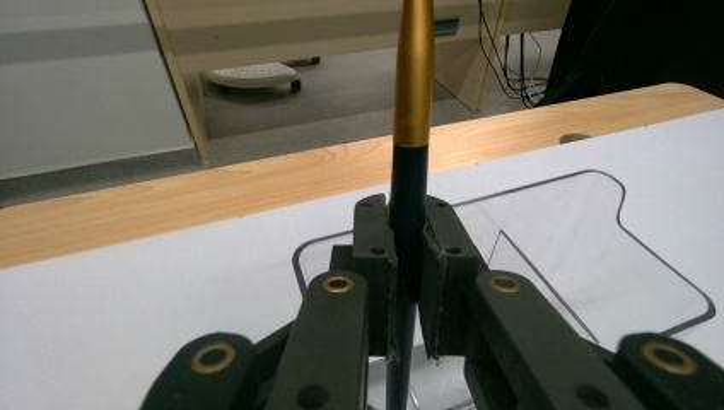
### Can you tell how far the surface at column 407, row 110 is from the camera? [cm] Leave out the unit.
8.1

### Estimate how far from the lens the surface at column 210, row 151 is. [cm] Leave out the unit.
137.9

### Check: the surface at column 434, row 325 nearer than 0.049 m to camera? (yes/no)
no

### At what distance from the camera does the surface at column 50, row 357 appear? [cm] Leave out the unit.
19.4

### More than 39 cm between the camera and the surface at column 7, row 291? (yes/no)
no

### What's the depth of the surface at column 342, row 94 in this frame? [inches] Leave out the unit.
67.8

